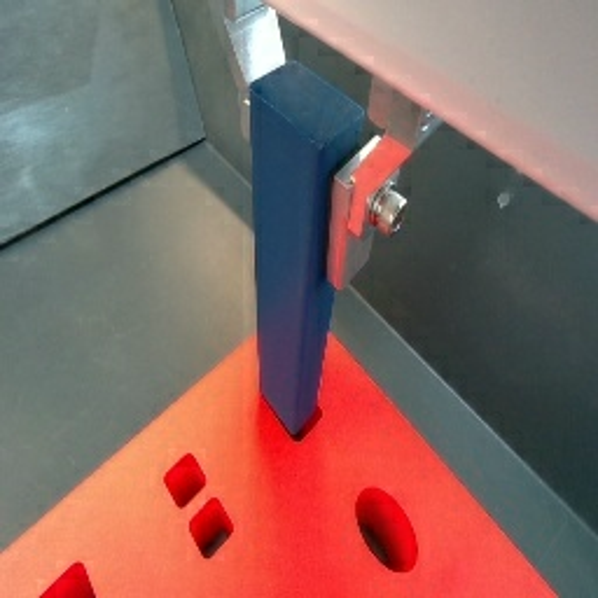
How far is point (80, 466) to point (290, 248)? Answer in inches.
8.2 in
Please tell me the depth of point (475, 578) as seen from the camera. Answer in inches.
7.4 in
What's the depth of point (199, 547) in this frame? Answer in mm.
211 mm
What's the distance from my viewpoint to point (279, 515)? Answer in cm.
19.6 cm
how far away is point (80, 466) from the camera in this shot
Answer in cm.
24.9 cm
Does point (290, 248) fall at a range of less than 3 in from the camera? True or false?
false
